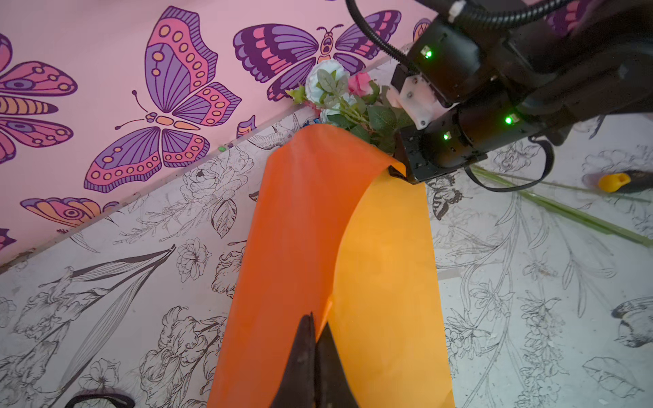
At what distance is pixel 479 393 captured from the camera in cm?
24.9

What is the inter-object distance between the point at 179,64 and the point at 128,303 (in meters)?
0.35

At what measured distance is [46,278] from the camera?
377 millimetres

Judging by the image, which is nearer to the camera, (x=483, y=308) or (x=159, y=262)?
(x=483, y=308)

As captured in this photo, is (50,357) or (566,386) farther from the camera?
(50,357)

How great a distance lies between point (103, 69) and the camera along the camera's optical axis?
1.031ft

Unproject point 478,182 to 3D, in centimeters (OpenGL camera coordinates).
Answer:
(24.1, 2.3, -33.3)

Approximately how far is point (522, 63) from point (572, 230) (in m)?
0.29

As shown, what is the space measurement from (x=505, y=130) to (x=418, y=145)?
0.10m

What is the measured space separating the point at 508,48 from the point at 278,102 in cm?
40.6

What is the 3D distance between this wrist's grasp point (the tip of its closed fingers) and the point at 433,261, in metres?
0.23

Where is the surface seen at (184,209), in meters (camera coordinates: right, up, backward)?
(-0.228, -0.018, -0.406)

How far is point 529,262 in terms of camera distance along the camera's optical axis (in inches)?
11.88

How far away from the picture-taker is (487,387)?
0.823ft

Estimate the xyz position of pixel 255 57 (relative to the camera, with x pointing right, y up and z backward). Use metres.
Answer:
(-0.102, 0.237, -0.408)

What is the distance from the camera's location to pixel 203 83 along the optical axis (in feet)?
1.29

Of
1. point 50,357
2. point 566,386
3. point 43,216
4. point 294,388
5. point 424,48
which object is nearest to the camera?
point 294,388

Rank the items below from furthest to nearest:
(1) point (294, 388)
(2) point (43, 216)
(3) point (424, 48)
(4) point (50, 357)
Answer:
(2) point (43, 216), (4) point (50, 357), (3) point (424, 48), (1) point (294, 388)

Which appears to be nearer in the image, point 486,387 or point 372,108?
point 486,387

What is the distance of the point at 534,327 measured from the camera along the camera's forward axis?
0.27 m

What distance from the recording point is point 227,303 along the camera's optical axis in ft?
1.07

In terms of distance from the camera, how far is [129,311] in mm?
336

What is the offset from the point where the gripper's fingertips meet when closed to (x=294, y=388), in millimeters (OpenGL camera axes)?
(-4, 4, 34)

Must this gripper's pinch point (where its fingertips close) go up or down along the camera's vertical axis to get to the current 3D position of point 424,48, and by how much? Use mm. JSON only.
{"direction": "up", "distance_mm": 168}

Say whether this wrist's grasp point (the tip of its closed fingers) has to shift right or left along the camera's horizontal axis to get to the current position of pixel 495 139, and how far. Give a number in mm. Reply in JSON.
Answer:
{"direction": "right", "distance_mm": 160}

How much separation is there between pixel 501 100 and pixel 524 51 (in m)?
0.03

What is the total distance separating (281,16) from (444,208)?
1.302 ft
